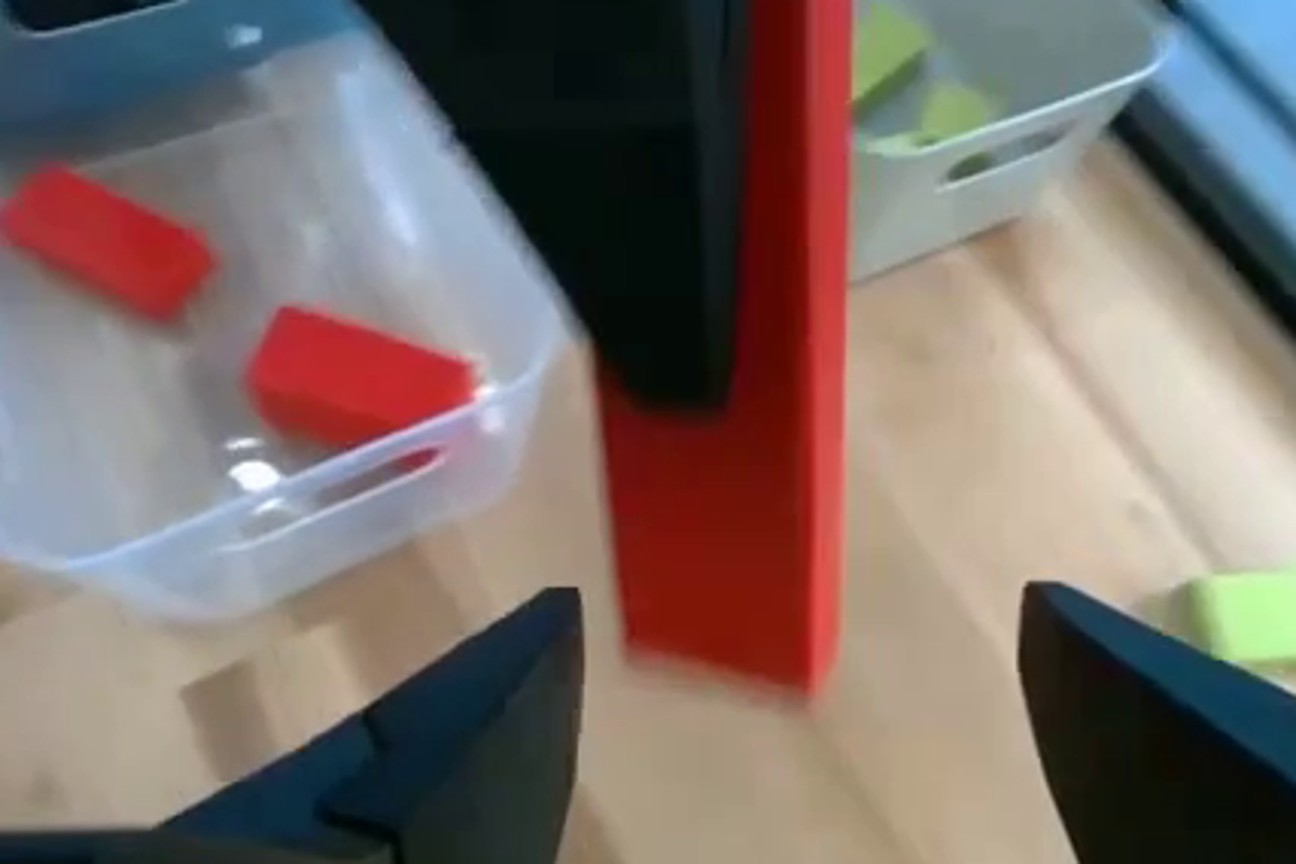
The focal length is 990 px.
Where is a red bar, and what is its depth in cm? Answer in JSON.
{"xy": [722, 479], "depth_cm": 14.2}
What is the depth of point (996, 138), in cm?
32.2
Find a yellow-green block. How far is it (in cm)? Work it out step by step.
Pixel: (1279, 619)
Endpoints: (1278, 573), (1286, 664)
Span in pixels = √((1286 - 1278)² + (664 - 573)²) = 91 px
Real span ≈ 3.0 cm
Depth = focal length × real span / span in pixels = 990 × 3.0 / 91 = 32.6 cm
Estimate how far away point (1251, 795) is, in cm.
6.6
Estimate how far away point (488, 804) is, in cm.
7.6
